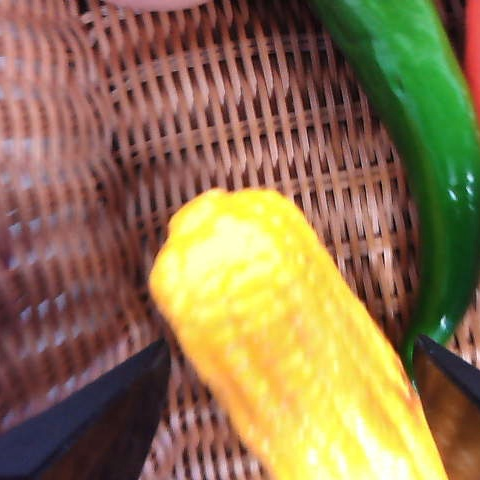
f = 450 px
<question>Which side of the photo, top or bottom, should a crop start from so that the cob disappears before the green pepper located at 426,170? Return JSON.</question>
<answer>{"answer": "bottom"}</answer>
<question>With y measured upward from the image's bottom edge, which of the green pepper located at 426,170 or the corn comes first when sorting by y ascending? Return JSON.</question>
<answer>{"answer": "the corn"}</answer>
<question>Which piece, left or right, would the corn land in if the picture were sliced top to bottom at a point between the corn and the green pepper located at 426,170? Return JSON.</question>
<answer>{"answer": "left"}</answer>
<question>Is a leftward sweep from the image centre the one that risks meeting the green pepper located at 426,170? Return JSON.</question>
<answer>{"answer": "no"}</answer>
